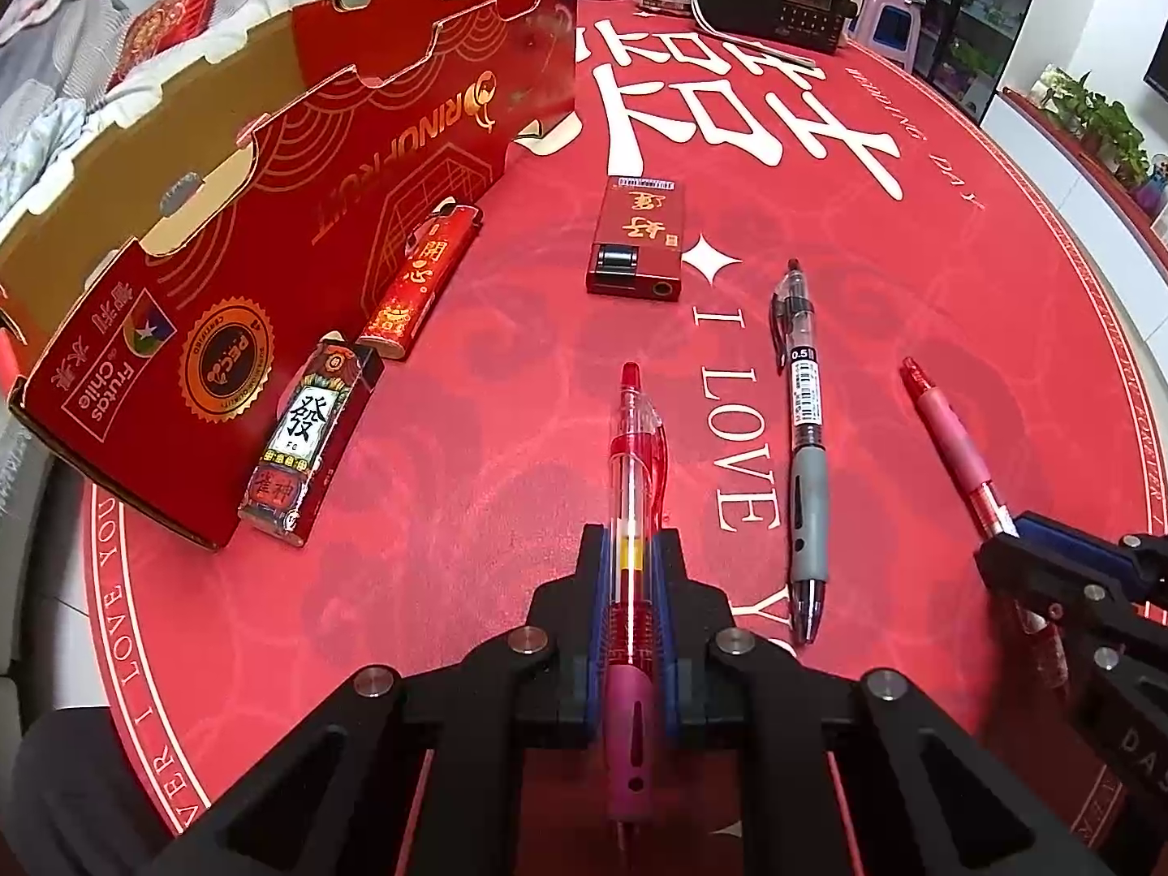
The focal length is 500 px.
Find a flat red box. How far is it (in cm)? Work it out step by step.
Location: (640, 244)
Edge pixels: (594, 233), (681, 242)
Span in the image = √((681 - 594)² + (242 - 233)²) = 87 px
True span ≈ 3.3 cm
Distance from the camera = focal length · true span / span in the image = 500 · 3.3 / 87 = 19.0 cm
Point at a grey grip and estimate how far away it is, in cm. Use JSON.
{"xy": [804, 451], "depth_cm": 13.9}
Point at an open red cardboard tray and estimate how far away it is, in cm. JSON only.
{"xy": [316, 192], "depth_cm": 11.1}
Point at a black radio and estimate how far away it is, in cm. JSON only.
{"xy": [774, 5], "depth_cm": 35.8}
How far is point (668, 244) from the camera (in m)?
0.18
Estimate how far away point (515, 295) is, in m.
0.17
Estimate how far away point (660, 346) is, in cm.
16.5
